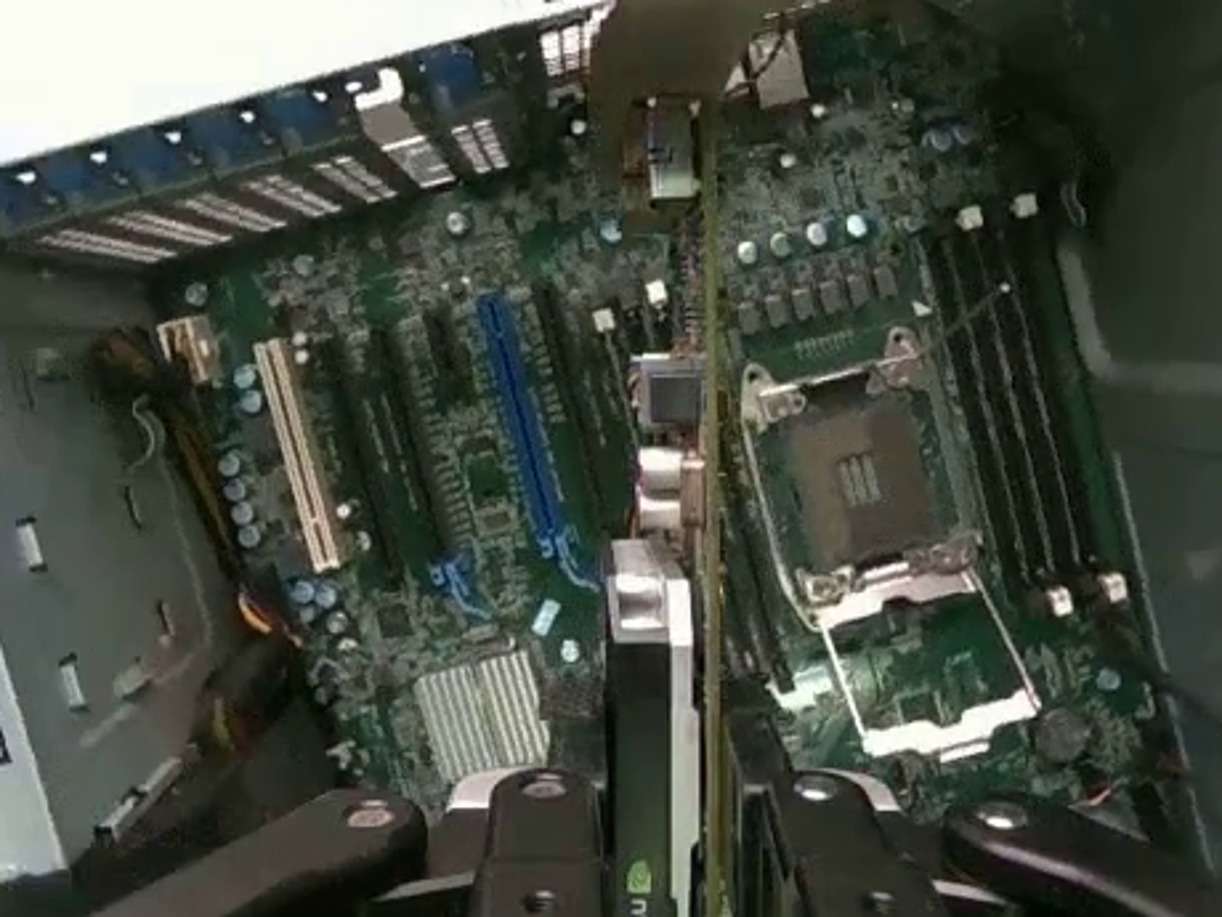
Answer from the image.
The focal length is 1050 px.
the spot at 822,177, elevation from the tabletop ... 2 cm
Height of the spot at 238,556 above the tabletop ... 2 cm
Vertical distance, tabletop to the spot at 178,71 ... 17 cm
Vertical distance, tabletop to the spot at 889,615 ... 2 cm
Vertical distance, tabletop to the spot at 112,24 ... 0 cm
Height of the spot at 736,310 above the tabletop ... 2 cm
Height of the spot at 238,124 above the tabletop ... 14 cm
